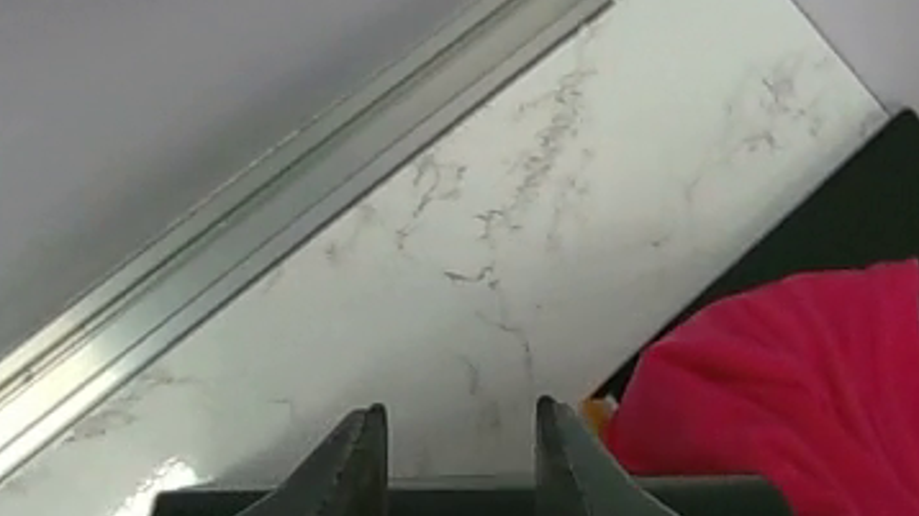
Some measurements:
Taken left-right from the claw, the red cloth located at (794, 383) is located 13.6cm to the right.
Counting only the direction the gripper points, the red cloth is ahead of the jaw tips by 15.8cm.
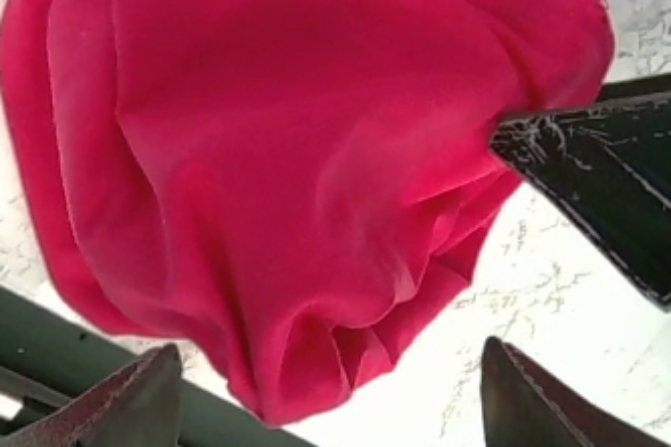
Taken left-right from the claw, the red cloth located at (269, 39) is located 1.8cm to the left.
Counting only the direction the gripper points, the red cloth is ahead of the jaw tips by 12.2cm.
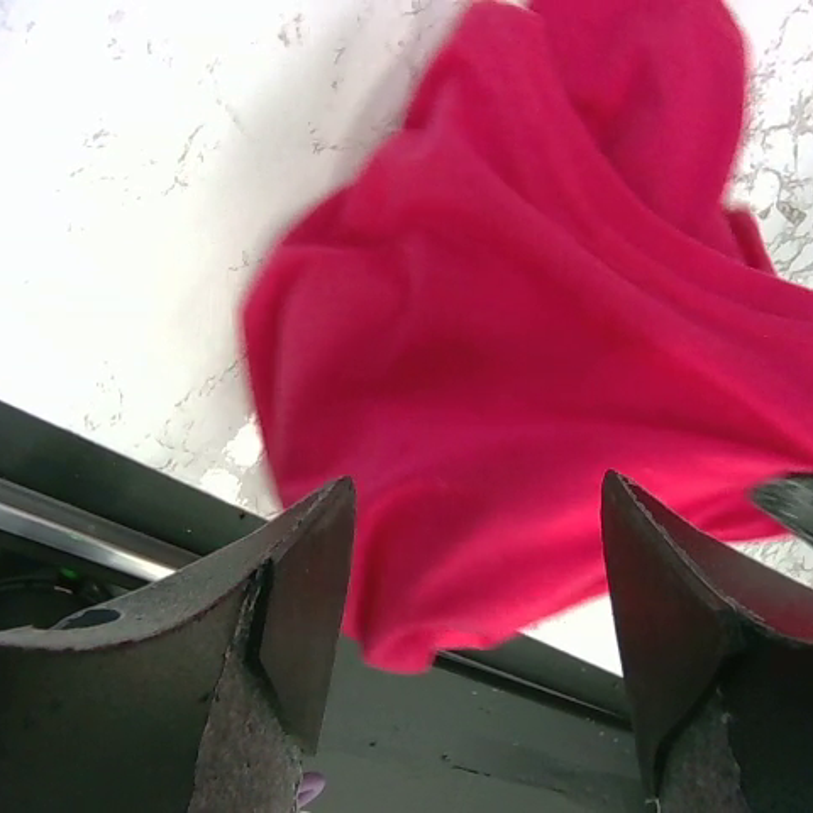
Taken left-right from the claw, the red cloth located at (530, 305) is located 2.0cm to the right.
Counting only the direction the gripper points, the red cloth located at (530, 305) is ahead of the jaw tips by 10.2cm.
